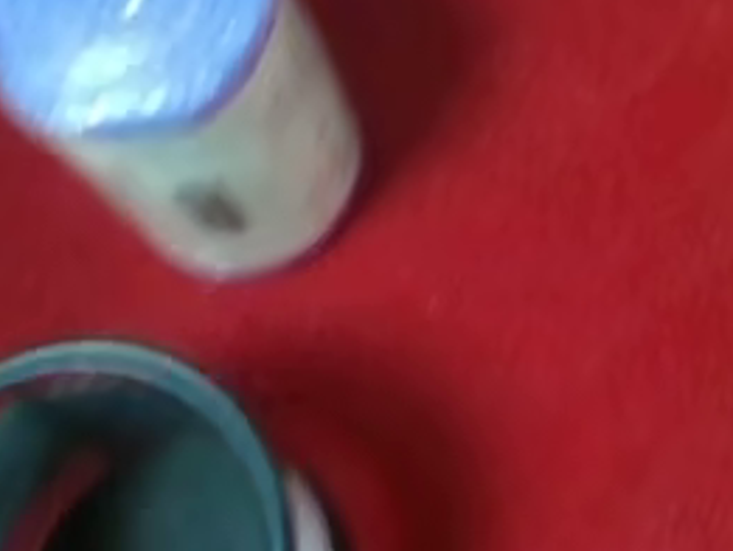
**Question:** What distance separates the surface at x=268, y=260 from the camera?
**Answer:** Its depth is about 419 mm.

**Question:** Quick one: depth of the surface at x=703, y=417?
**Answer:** The camera is 403 mm from the surface at x=703, y=417.

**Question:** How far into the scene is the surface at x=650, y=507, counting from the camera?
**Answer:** Roughly 399 mm from the viewpoint.

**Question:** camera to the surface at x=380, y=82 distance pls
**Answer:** Its depth is about 441 mm.

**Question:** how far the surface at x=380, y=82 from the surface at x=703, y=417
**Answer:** Best guess: 119 mm.

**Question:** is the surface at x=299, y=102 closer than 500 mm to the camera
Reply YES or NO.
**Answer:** YES

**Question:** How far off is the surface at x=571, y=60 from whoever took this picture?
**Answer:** It's roughly 434 mm from the lens.

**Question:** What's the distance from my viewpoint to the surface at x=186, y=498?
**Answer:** It's roughly 400 mm from the lens.

